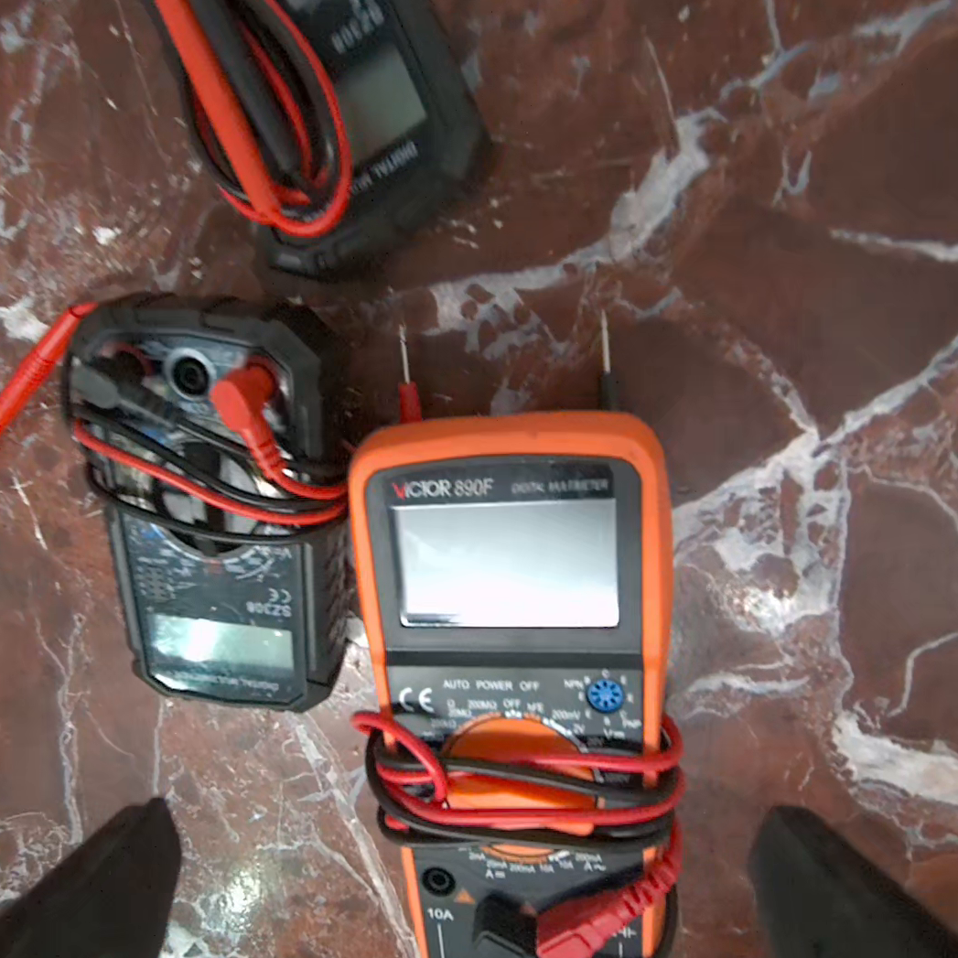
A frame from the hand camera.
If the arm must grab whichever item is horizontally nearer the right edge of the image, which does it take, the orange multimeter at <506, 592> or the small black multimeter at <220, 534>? The orange multimeter.
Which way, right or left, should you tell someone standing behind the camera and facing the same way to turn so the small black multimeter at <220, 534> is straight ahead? Left.
